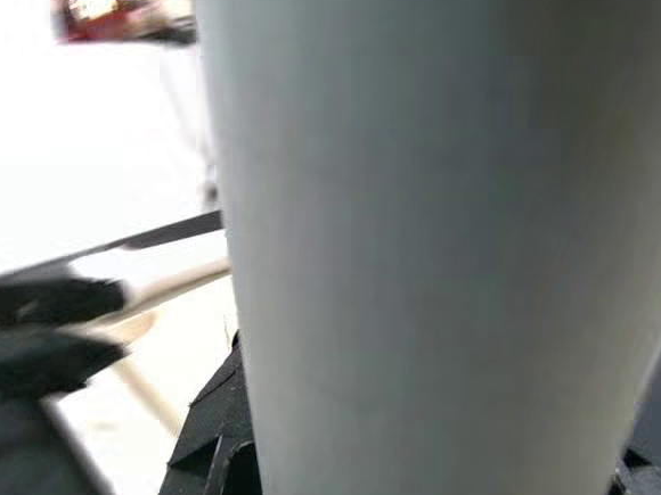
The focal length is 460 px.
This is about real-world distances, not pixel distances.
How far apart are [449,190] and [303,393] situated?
31mm

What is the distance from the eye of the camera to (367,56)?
0.133ft

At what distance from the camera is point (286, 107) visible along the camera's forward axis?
0.045m

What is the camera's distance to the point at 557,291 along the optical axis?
4.5 cm

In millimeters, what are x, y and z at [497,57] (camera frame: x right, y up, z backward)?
(14, 16, -39)

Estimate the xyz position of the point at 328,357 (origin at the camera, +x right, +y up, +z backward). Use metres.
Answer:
(0.000, -0.013, -0.053)

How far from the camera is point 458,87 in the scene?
0.040 m

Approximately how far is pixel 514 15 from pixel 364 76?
0.044ft

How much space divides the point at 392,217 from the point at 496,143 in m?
0.011

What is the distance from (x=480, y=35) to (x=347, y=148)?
0.58 inches

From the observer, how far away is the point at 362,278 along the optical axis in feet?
0.156

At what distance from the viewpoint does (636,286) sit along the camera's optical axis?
0.154ft

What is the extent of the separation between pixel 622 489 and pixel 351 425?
1.50 inches

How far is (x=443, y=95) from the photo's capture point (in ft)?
0.132

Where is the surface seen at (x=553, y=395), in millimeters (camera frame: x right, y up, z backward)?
(25, -16, -51)

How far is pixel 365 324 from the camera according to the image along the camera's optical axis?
4.9 centimetres

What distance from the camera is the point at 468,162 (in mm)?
41
